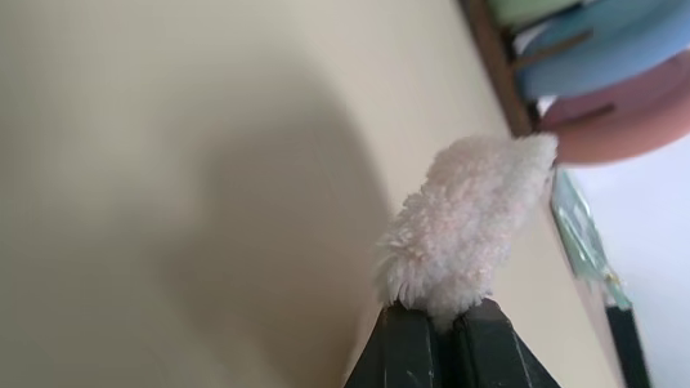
Prompt: What's the actual width across the towel?
Response: 2.0 centimeters

Prompt: camera to the towel distance pls
a. 5.9 centimeters b. 18.5 centimeters c. 12.7 centimeters d. 8.7 centimeters
Response: d

